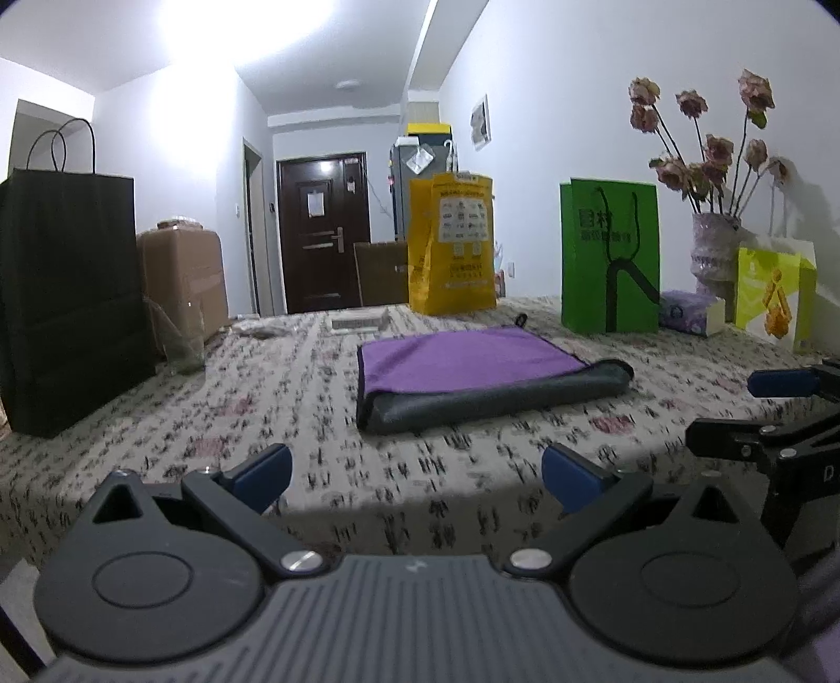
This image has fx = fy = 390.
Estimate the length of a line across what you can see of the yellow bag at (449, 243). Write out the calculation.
Actual size ≈ 19.7 cm
Edge pixels: (408, 245), (493, 242)
Size in the image = √((493 − 408)² + (245 − 242)²) = 85 px
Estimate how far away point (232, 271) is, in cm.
311.6
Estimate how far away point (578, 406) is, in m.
0.37
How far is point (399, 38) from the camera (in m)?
2.58
